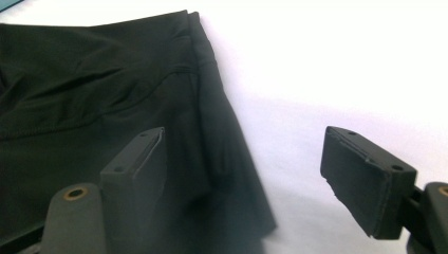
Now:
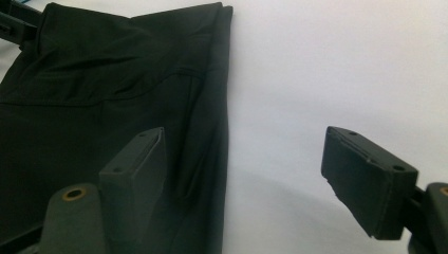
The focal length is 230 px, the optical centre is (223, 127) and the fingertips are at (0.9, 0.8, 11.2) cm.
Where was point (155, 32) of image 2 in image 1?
[130, 41]
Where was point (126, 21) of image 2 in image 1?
[88, 33]
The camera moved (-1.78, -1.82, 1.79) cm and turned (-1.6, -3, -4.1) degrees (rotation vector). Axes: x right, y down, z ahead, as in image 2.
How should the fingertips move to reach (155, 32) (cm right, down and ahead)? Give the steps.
In image 1: (130, 41)
Lens distortion: too large to triangulate
Depth ~ 23.9 cm
Right of the camera = (x - centre x) * depth / focal length = (155 - 223) * 23.9 / 230 = -7.1 cm
Down from the camera = (y - centre y) * depth / focal length = (32 - 127) * 23.9 / 230 = -9.9 cm
Offset = (right, down, depth) - fingertips = (-7.1, -9.9, 23.9) - (0.9, 0.8, 11.2) = (-8.0, -10.7, 12.7) cm
Is that point where the fingertips would close? no
